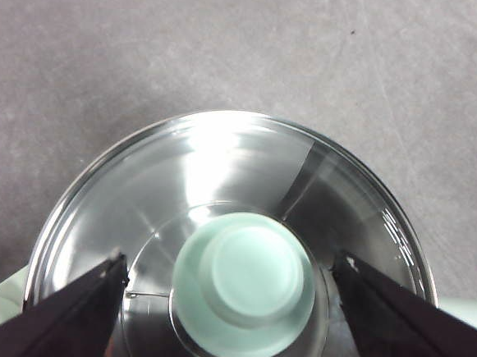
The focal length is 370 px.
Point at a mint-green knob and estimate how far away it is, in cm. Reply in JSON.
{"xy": [245, 279], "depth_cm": 10.8}
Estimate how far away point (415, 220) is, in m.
0.320
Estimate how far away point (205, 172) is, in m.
0.183
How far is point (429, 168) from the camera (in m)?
0.341
